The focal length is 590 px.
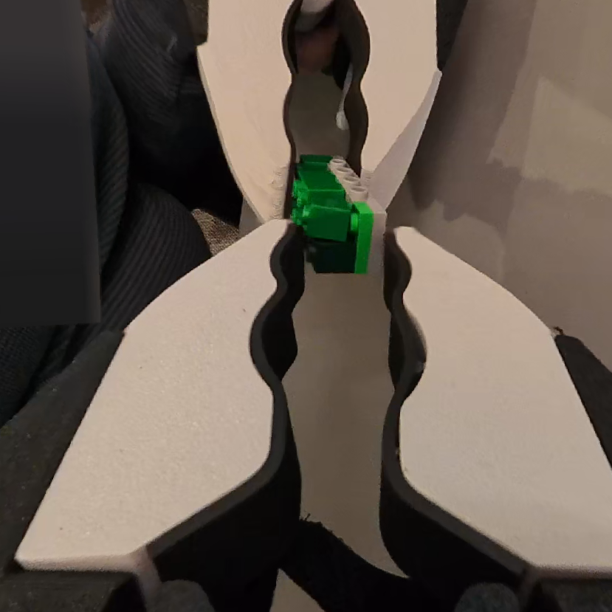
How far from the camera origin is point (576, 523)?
66 millimetres

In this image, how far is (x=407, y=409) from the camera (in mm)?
81

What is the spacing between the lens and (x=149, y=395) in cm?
8.5

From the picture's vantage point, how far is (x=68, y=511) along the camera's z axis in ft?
0.230

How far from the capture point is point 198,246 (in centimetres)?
34.9

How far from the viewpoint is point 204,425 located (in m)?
0.080

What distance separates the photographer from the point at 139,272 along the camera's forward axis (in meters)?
0.294

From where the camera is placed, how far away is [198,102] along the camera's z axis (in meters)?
0.318
